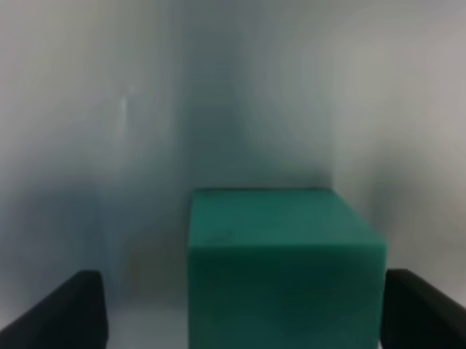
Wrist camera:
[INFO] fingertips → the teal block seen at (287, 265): 3.0 cm
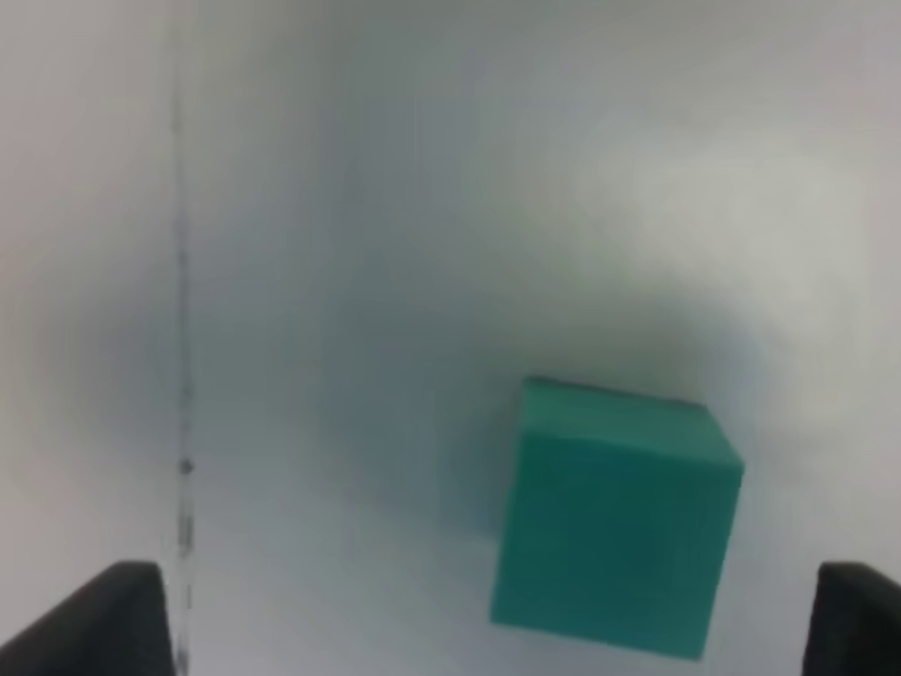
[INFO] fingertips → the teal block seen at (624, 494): 5.7 cm
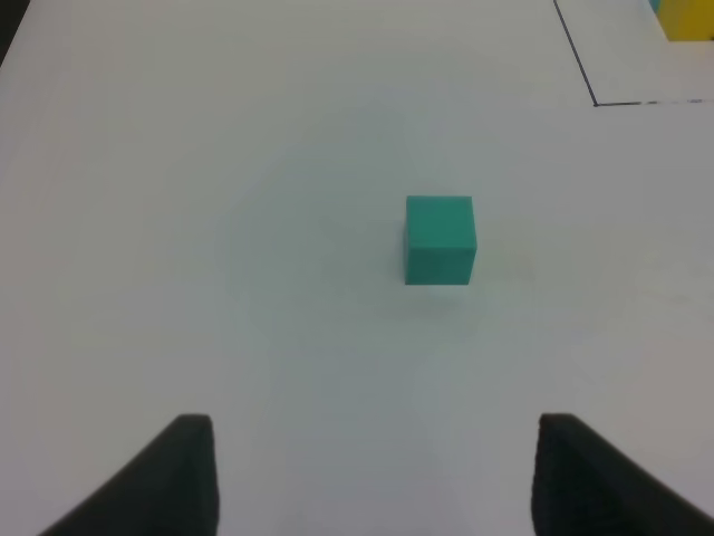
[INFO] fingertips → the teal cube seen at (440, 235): 28.2 cm
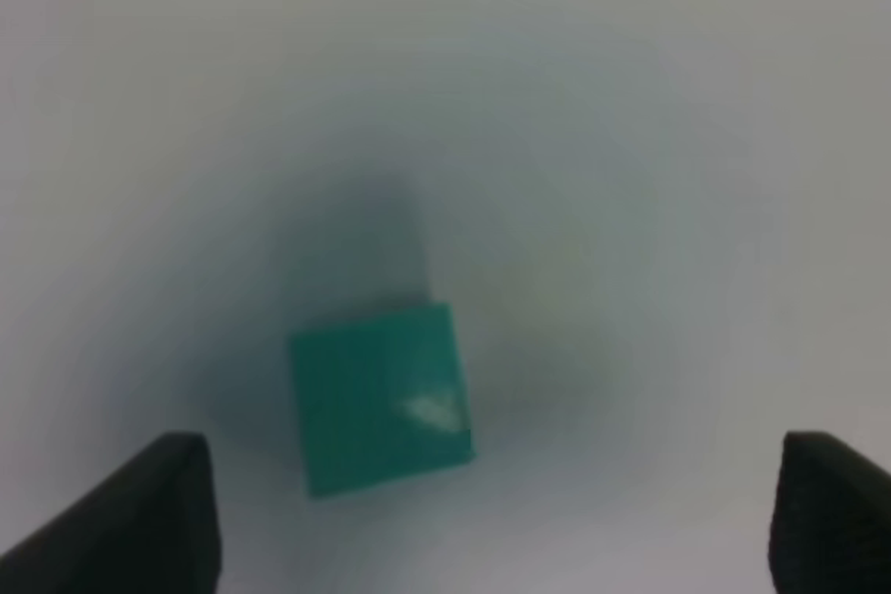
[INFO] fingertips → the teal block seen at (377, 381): 9.6 cm
